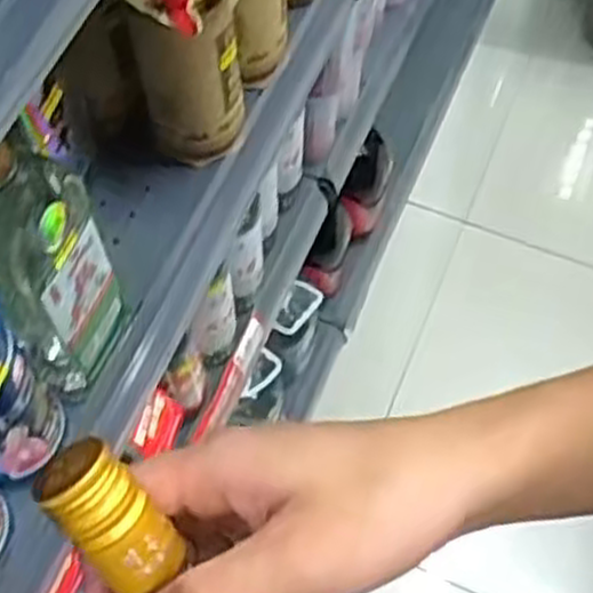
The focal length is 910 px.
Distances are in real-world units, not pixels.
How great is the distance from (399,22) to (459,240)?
46.9cm

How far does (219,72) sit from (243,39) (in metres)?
0.072

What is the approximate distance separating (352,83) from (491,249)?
2.094ft

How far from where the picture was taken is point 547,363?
1.648 meters

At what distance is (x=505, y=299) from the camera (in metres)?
1.597

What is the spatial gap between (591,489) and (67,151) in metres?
0.394

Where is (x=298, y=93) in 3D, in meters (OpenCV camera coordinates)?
(0.002, -0.195, 0.868)

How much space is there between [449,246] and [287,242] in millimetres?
575

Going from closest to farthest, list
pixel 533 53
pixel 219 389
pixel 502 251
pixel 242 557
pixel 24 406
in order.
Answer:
pixel 242 557 → pixel 24 406 → pixel 219 389 → pixel 502 251 → pixel 533 53

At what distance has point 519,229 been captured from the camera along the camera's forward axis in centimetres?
153.9

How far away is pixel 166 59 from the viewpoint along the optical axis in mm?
583

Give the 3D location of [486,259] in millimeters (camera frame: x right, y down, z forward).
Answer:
(317, -62, 1561)

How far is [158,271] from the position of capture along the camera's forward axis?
687 mm

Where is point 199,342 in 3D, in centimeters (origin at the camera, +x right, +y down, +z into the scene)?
(-9.4, 4.4, 86.7)

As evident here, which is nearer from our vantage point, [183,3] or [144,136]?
[183,3]

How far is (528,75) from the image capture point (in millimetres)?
1774

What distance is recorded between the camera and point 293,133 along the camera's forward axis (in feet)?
2.995

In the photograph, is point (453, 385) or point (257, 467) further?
point (453, 385)

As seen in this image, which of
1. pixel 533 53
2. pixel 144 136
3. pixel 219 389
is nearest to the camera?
pixel 144 136

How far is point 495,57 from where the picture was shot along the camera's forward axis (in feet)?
5.812

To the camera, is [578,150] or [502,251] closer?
[502,251]

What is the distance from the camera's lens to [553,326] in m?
1.616

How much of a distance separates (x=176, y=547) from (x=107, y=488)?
0.034 m
